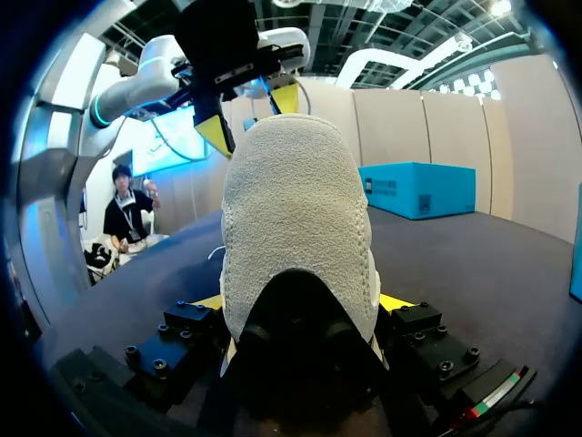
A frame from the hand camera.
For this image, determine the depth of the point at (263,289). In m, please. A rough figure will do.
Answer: The point at (263,289) sits about 0.07 meters away.
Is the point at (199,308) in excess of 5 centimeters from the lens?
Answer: yep
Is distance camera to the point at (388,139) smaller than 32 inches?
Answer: nope
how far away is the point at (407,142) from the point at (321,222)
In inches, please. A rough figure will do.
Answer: Straight line: 83 inches.
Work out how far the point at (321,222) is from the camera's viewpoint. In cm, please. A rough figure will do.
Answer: About 8 centimeters from the camera.
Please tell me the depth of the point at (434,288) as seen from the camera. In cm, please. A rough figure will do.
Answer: It's roughly 16 centimeters from the lens.
